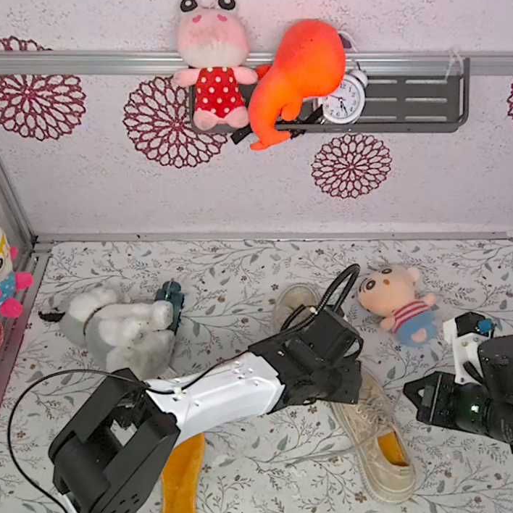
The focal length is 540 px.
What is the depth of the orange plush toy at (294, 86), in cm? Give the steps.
Physical span ≈ 21.1 cm
Endpoints: (264, 148), (325, 25)
Span in pixels = √((325 − 264)² + (148 − 25)²) = 137 px
Distance from the camera = focal length × physical span ÷ span in pixels = 540 × 21.1 ÷ 137 = 83.2 cm
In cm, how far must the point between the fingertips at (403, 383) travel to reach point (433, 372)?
10.6
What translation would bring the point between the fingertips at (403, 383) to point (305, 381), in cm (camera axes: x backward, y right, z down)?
8.1, -14.4, -1.7
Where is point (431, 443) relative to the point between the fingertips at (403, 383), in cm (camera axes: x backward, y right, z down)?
-17.3, 9.3, 13.3
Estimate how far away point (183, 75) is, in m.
0.87
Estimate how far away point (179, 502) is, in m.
0.85
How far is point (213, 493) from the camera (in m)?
0.87
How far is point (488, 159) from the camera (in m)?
1.13
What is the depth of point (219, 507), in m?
0.86
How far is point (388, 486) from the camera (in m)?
0.83
